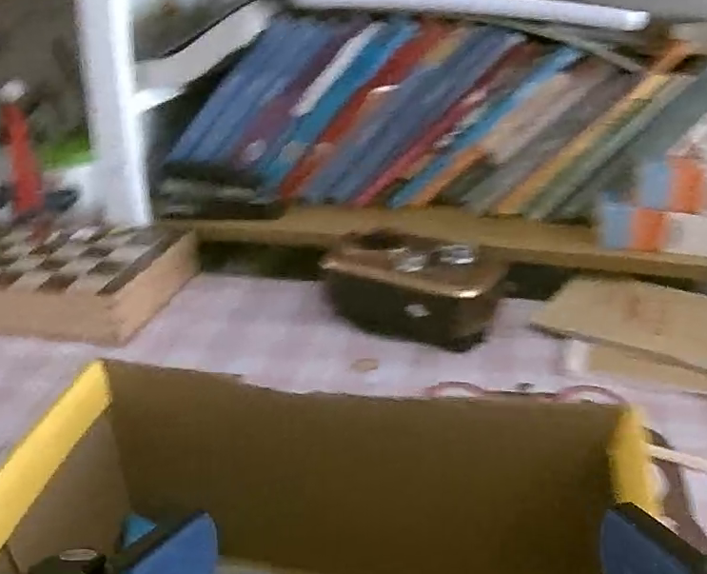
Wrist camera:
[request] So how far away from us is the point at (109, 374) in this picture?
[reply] approx. 12.0 inches
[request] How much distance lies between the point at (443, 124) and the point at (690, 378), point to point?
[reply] approx. 12.8 inches
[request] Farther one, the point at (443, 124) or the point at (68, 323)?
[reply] the point at (443, 124)
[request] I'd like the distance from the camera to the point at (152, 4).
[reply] approx. 27.2 inches
